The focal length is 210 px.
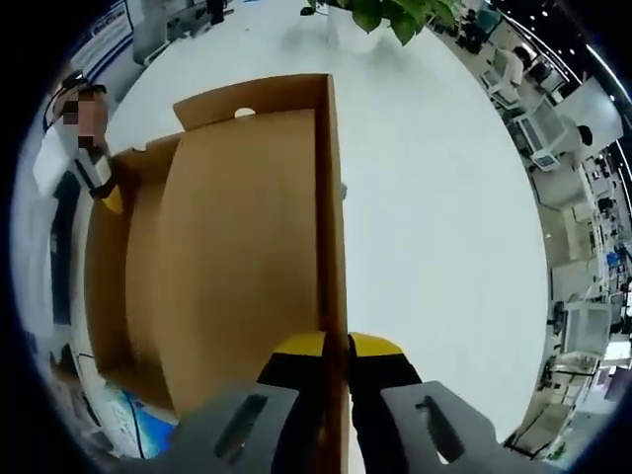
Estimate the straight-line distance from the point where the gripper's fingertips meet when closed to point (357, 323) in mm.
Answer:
130

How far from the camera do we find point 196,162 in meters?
0.150

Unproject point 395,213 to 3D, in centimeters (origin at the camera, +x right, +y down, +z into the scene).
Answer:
(9.3, -3.8, 28.4)

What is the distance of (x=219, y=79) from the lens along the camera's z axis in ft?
0.972

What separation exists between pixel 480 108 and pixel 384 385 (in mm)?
736

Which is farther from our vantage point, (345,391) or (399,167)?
(399,167)

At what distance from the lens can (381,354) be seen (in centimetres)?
8.4

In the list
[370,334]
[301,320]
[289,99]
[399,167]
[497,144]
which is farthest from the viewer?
[497,144]

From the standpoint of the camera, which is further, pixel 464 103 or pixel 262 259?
pixel 464 103

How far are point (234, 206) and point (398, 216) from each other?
0.219 meters

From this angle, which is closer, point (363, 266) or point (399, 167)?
point (363, 266)

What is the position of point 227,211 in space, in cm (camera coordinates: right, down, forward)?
(-7.6, -2.2, 14.2)

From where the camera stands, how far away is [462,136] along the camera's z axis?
355 mm

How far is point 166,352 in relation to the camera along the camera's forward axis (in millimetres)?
113

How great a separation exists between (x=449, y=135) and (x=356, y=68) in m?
0.256

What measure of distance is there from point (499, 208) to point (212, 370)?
1.711 ft

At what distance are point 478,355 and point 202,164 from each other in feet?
1.566

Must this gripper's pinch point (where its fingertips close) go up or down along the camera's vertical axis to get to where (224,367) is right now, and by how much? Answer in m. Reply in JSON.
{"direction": "down", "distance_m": 0.037}

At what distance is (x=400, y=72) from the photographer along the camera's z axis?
37.6 centimetres

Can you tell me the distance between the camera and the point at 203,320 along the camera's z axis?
123mm

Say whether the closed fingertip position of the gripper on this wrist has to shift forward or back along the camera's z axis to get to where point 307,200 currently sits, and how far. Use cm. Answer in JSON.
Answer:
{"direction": "forward", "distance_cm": 2.0}

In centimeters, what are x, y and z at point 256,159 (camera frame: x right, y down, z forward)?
(-6.0, -6.6, 15.4)

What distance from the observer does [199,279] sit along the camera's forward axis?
0.129 metres

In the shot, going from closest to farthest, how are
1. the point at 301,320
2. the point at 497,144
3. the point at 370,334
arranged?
the point at 301,320 < the point at 370,334 < the point at 497,144

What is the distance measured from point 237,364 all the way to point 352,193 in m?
0.242

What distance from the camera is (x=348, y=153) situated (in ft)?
0.961

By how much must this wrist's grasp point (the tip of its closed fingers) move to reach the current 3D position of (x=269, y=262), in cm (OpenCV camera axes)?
(-5.2, -4.1, 0.9)
